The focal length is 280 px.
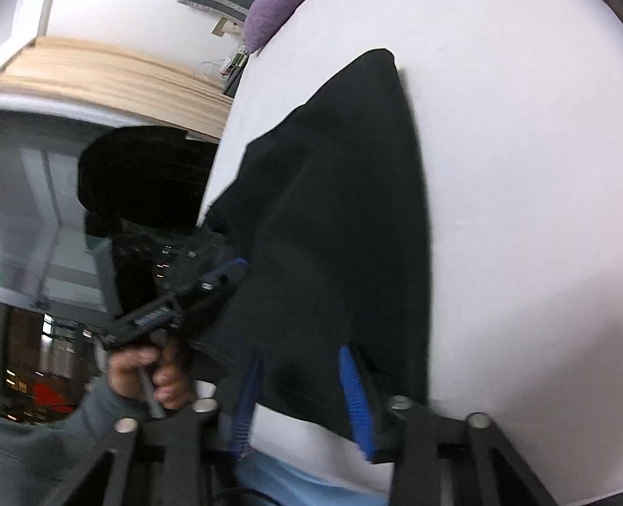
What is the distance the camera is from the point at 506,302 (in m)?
0.09

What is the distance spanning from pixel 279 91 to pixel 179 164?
38.99 inches

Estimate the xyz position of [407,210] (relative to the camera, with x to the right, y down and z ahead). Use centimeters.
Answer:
(4.9, -2.2, 13.4)

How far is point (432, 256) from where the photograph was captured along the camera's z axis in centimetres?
12.6

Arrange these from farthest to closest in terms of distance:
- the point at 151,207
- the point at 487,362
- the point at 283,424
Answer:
the point at 151,207 > the point at 283,424 > the point at 487,362

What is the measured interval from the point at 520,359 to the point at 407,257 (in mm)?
73

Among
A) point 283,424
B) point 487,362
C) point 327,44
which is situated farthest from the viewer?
point 327,44

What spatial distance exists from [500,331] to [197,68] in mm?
2408

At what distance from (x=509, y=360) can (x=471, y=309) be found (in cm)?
2.9

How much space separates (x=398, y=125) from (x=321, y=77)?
0.21 meters

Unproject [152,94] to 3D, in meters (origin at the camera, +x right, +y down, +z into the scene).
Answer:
(-1.004, -1.062, 1.343)

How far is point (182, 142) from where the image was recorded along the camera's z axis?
3.979 ft

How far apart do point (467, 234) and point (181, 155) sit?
138.9cm

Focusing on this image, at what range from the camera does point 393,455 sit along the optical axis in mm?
59

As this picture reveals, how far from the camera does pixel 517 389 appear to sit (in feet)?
0.24

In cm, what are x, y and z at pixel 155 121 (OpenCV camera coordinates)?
(-95.7, -85.2, 137.4)

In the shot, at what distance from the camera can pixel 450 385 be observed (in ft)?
0.32

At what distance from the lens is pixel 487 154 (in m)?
0.11

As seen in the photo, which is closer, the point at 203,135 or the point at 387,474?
the point at 387,474

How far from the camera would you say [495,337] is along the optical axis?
0.09 m

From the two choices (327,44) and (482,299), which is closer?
(482,299)

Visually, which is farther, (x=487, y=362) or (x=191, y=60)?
(x=191, y=60)

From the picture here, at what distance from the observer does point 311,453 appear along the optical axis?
0.15 m
